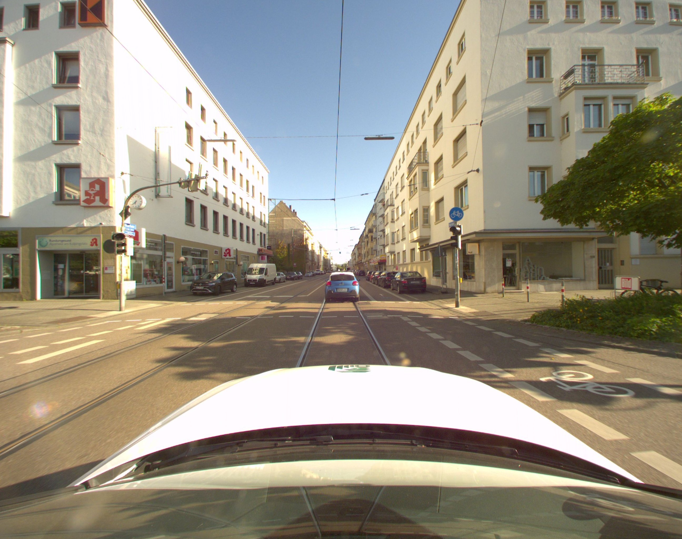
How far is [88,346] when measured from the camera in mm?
5376

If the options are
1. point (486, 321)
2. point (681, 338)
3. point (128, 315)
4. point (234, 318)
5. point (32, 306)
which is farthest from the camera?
point (32, 306)

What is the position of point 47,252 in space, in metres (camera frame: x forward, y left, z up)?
(14.14, 16.54, 0.86)

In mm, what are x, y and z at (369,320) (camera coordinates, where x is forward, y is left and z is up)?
(7883, -741, -1592)

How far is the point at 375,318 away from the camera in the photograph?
8.12m

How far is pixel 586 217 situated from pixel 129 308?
59.8 ft

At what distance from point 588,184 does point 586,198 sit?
1.40 ft

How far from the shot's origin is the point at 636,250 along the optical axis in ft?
45.8

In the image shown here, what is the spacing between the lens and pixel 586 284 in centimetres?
1388

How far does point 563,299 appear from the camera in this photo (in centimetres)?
711

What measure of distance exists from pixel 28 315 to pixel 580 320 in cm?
1823

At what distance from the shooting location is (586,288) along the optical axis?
45.5 ft

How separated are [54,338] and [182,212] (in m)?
15.4

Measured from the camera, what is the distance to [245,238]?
32.1 metres

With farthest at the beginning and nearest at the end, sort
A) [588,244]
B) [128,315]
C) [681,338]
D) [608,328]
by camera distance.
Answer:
[588,244] > [128,315] > [608,328] > [681,338]

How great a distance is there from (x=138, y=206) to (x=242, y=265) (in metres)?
16.9

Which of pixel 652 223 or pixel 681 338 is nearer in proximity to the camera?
pixel 681 338

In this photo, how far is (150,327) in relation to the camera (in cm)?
742

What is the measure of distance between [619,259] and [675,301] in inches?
451

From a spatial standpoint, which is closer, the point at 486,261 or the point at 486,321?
the point at 486,321

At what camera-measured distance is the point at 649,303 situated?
5930mm

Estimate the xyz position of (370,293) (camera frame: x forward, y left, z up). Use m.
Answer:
(16.85, -1.63, -1.68)

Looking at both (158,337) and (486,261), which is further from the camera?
(486,261)
